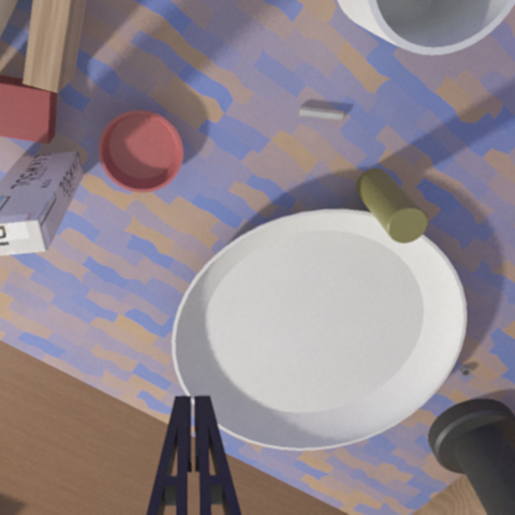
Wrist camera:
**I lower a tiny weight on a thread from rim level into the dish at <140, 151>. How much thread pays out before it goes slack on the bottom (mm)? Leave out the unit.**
13

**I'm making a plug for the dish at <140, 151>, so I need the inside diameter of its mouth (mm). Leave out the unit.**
58

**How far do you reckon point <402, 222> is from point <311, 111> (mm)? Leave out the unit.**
107

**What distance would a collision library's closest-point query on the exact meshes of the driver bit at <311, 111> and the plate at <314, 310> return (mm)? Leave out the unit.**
67

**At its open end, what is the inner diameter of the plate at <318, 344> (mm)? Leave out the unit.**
252

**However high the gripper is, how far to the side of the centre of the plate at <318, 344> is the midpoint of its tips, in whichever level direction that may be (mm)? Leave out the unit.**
228

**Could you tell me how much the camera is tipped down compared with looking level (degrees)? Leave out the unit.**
61

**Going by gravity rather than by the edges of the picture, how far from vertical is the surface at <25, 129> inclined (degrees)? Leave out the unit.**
90

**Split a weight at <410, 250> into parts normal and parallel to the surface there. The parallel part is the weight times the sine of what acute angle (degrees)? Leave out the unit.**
32

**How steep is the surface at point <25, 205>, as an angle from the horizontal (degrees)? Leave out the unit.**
90

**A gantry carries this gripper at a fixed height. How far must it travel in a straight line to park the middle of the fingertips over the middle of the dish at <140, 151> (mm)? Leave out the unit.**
44

